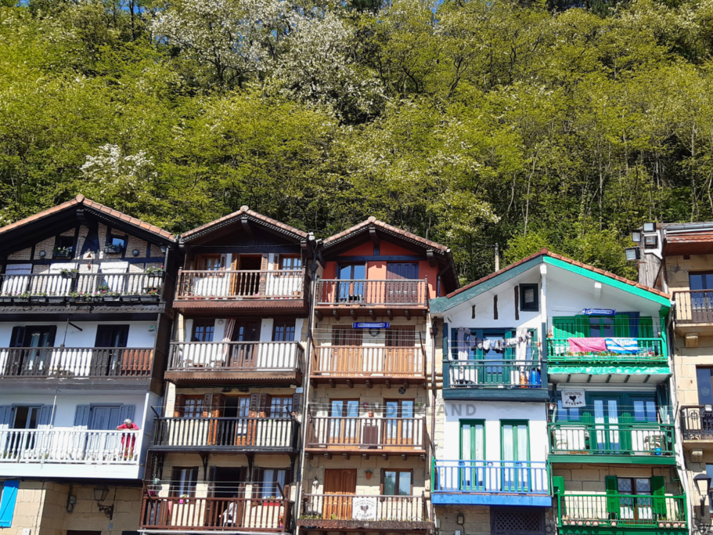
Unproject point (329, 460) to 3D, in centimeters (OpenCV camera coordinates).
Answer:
(-83, 599, 2439)

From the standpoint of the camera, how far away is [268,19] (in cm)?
5014

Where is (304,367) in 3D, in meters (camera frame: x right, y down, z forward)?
(-1.67, 3.24, 25.47)

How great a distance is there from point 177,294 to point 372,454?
848 cm

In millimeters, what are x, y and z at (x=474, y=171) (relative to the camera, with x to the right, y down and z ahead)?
(5909, -4817, 39542)

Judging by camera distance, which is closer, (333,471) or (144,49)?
(333,471)

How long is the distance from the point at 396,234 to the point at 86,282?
425 inches

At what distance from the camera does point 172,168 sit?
37.6m

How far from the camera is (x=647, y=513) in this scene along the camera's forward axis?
2242cm

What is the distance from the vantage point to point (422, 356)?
24925mm

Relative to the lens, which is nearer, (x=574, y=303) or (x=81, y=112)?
(x=574, y=303)

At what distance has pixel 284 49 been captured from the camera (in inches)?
1972

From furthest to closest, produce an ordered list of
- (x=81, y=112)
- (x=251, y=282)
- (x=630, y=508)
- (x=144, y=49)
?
(x=144, y=49), (x=81, y=112), (x=251, y=282), (x=630, y=508)

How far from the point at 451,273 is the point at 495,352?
4.20m

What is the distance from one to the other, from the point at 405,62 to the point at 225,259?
26.3 meters

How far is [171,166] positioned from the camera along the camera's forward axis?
37.6 meters

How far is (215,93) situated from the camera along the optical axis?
46862mm

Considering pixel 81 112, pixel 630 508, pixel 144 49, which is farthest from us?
pixel 144 49

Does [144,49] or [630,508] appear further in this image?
[144,49]

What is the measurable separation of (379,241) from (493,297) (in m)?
4.42

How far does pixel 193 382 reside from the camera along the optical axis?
25.6m

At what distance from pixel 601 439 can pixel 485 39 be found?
32.7m

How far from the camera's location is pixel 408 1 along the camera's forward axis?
50.2 metres
